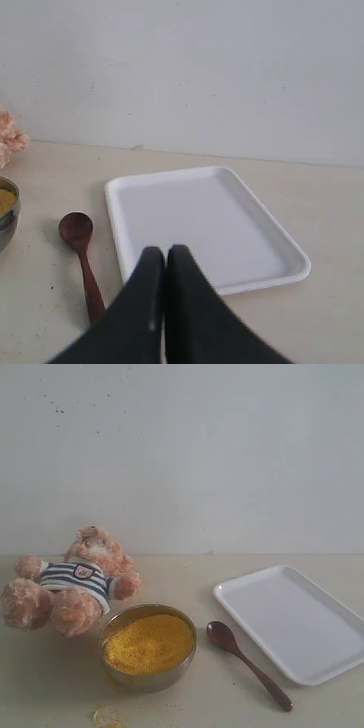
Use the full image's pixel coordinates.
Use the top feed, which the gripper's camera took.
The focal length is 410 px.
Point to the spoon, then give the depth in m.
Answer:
(81, 257), 0.460 m

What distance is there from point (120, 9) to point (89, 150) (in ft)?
0.807

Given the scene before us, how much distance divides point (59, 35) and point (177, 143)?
0.262 m

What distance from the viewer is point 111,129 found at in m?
0.729

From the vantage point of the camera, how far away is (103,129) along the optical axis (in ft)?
2.401

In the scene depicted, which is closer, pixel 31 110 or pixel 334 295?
pixel 334 295

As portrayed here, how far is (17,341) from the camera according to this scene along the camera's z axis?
0.368 m

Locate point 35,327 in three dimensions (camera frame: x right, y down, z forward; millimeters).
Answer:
(-134, 132, 382)

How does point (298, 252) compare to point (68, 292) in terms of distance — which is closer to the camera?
point (68, 292)

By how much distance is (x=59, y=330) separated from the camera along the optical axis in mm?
381

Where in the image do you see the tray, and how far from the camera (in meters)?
(195,225), 0.530 meters

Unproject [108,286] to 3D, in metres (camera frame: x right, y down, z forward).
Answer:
(-0.076, 0.107, 0.431)

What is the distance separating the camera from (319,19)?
57.6 centimetres

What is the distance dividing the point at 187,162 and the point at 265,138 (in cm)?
13.4

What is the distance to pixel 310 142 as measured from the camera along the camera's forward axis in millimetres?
672

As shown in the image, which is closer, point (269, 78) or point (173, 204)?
point (173, 204)

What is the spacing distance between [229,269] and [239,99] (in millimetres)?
305

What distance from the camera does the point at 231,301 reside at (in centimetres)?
41.4

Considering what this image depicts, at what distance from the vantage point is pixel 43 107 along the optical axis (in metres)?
0.732
